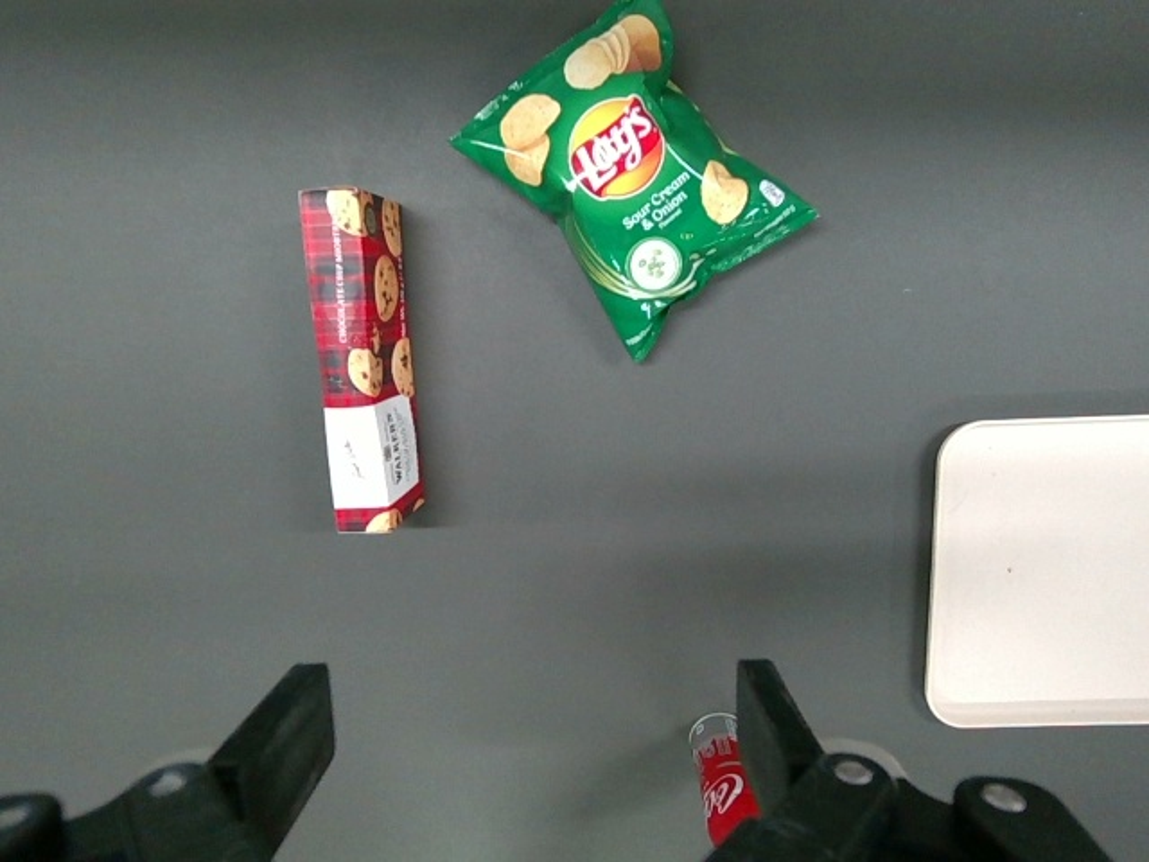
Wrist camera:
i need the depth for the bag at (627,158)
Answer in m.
0.448 m.
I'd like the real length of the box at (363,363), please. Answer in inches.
9.1 in.
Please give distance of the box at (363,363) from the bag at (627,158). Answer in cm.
22.0 cm.
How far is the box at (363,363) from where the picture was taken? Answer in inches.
18.5 in.
